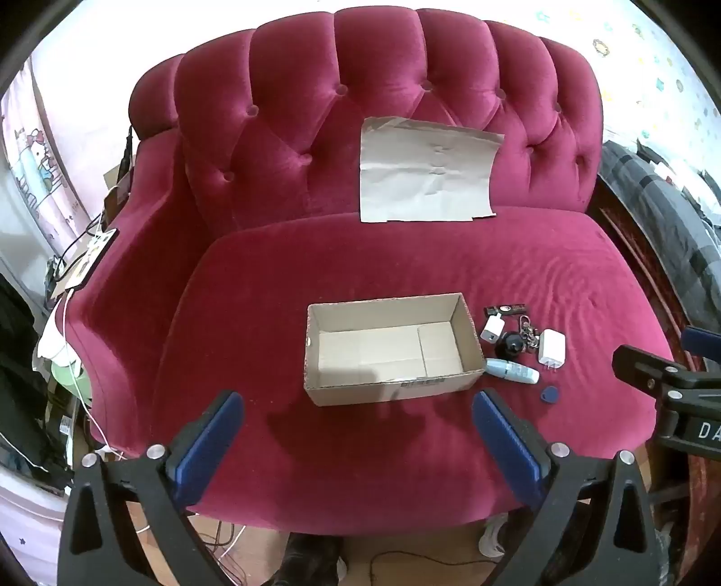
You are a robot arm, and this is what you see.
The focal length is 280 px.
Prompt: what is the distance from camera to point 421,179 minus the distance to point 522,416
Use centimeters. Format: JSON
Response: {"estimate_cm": 22}

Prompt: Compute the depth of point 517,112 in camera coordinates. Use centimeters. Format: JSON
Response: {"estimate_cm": 42}

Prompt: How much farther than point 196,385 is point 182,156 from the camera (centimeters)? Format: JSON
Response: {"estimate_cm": 9}

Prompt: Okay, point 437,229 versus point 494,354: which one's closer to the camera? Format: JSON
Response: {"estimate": "point 494,354"}

